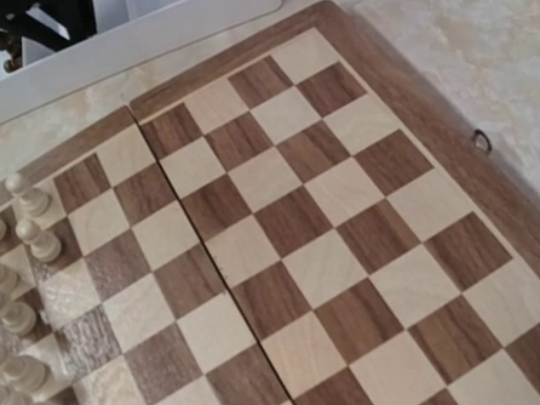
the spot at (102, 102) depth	41cm
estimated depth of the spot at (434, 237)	28cm
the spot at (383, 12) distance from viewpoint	40cm
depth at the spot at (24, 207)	33cm
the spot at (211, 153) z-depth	34cm
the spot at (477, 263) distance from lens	27cm
